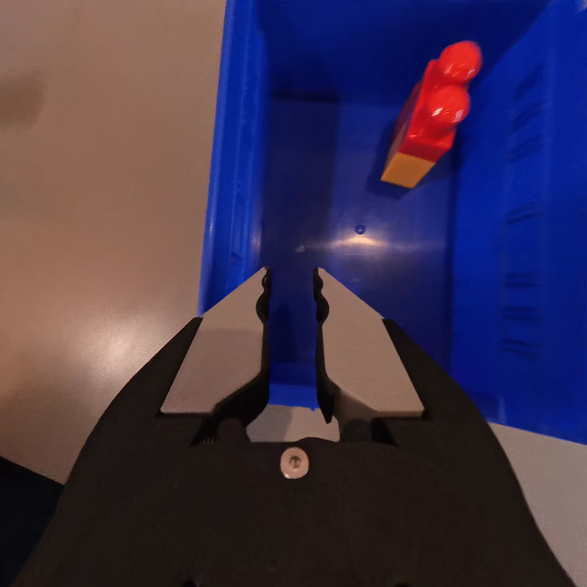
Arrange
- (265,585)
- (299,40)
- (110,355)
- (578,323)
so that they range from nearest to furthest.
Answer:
(265,585)
(578,323)
(299,40)
(110,355)

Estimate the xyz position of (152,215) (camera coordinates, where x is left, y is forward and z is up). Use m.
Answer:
(0.137, 0.239, 0.075)

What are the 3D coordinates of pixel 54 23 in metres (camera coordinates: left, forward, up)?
(0.239, 0.247, 0.270)

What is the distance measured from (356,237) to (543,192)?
12.8 cm

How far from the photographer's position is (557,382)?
0.479 feet

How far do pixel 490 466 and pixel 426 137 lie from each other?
203mm

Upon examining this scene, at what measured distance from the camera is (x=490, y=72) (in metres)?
0.204

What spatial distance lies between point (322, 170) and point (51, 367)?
0.319 meters

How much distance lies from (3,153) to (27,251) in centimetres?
10.1

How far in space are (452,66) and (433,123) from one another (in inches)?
1.34

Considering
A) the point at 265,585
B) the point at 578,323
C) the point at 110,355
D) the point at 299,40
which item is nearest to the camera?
the point at 265,585

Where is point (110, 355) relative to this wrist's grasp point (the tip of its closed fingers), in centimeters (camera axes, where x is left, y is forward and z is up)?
(17.3, 8.0, -7.3)

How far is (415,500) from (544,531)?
32.1 centimetres

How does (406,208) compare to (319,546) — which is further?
(406,208)

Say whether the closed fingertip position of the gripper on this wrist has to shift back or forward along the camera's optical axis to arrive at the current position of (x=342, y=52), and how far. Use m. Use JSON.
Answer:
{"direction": "forward", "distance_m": 0.050}

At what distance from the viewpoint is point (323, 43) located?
0.646 ft

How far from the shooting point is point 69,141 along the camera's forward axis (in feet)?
0.794

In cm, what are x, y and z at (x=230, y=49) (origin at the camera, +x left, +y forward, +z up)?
(3.6, 14.2, 14.1)

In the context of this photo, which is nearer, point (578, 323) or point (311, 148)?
point (578, 323)

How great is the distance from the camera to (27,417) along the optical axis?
23.1 centimetres

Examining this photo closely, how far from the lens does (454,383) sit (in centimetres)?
7.1

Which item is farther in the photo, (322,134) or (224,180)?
(322,134)

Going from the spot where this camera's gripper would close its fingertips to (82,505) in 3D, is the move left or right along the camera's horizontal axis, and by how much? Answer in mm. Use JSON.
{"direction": "left", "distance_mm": 40}

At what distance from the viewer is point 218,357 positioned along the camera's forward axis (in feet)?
0.256

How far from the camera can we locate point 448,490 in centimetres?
4.6

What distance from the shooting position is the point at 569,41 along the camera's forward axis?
0.496ft

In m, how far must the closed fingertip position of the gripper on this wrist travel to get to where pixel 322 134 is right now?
0.168
